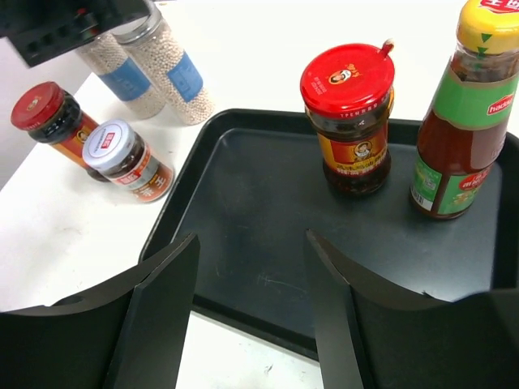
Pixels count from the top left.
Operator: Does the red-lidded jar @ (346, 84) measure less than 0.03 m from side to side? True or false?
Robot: false
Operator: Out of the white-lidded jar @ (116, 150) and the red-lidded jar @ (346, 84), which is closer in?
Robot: the red-lidded jar
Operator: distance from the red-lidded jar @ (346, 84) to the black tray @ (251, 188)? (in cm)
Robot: 18.1 cm
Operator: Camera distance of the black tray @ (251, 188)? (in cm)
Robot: 37.1 cm
